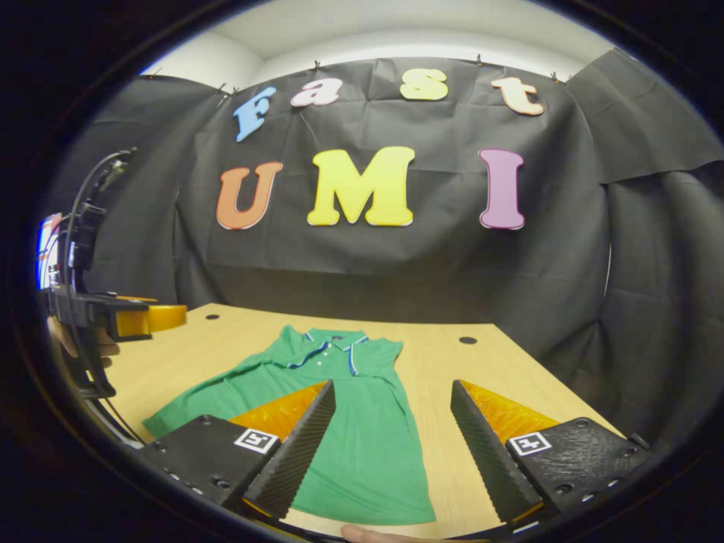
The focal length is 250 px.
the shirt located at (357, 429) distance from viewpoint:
0.296 m
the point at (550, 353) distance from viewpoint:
0.610 m
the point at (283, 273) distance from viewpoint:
0.803 m
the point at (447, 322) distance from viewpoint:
0.754 m
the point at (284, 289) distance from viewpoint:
0.815 m
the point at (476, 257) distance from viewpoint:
0.687 m
